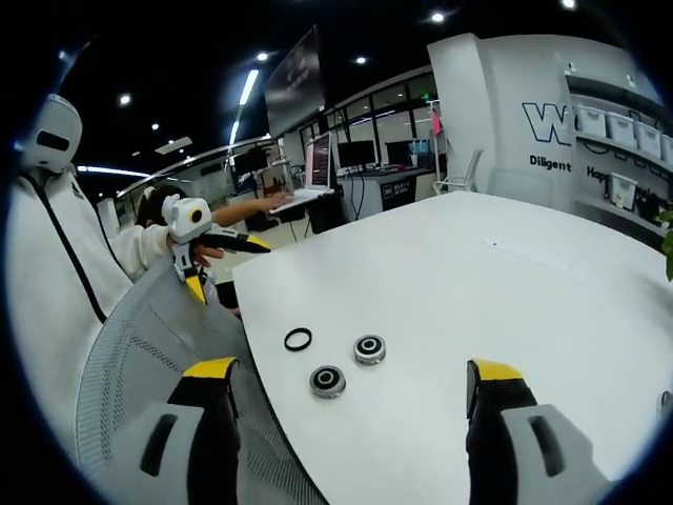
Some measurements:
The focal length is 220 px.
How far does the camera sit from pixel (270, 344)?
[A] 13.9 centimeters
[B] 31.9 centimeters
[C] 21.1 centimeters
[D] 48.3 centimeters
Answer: [B] 31.9 centimeters
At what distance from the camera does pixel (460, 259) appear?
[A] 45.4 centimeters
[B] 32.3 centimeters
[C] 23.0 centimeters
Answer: [A] 45.4 centimeters
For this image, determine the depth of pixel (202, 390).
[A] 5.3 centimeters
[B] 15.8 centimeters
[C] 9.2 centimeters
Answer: [C] 9.2 centimeters
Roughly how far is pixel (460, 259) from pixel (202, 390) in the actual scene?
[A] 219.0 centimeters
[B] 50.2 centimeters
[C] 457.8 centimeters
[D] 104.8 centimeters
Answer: [B] 50.2 centimeters
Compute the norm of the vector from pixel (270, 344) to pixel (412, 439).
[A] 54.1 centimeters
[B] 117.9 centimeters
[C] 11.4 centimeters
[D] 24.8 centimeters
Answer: [D] 24.8 centimeters
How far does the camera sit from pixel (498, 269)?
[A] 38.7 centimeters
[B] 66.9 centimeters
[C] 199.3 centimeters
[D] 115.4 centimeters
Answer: [A] 38.7 centimeters
